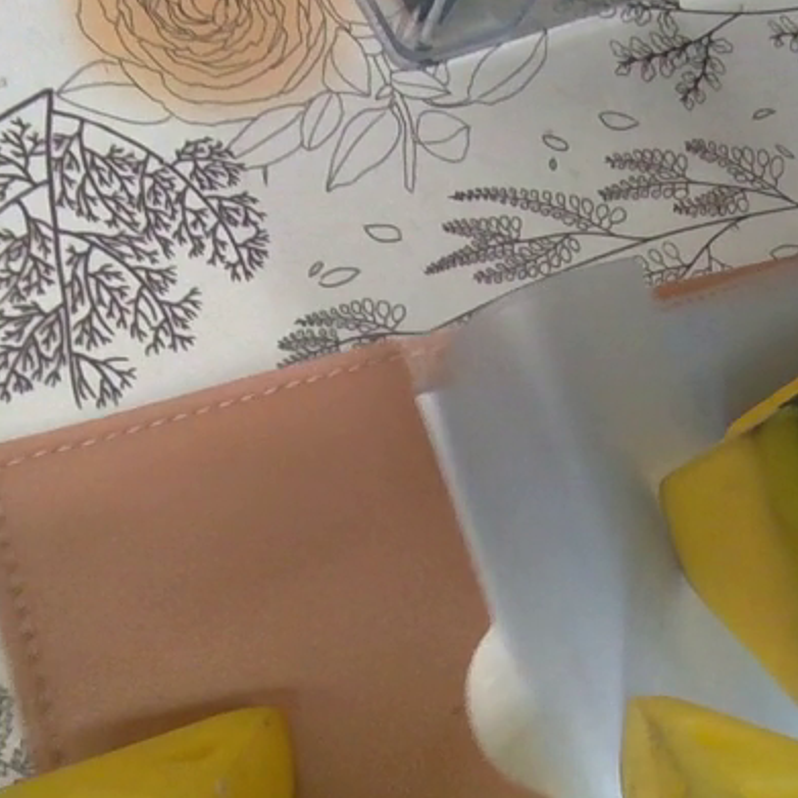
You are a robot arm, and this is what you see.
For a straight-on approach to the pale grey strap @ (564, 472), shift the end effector 16 mm right and 20 mm up.
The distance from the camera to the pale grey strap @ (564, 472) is 113 mm.
